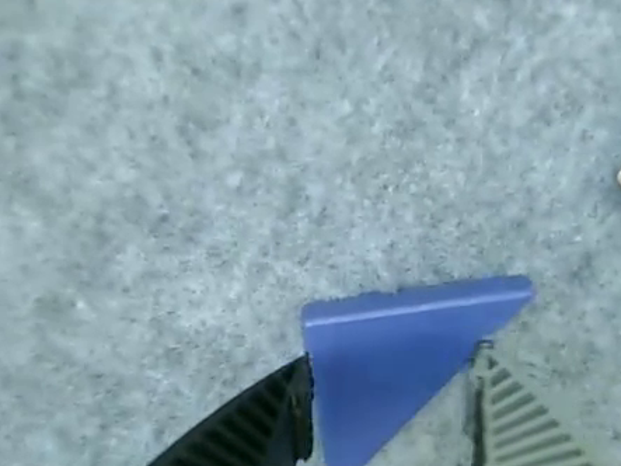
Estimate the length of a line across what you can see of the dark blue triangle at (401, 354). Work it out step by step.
Actual size ≈ 2.8 cm
Edge pixels: (345, 298), (438, 391)
Apparent size = √((438 − 345)² + (391 − 298)²) = 132 px
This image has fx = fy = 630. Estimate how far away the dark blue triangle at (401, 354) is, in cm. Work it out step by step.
Distance from the camera = focal length × actual size ÷ apparent size = 630 × 2.8 ÷ 132 = 13.4 cm
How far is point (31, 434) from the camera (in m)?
0.139
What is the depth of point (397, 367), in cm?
13.0
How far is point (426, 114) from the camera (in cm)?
11.5
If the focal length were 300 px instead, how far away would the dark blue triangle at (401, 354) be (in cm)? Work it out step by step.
Distance from the camera = focal length × actual size ÷ apparent size = 300 × 2.8 ÷ 132 = 6.4 cm
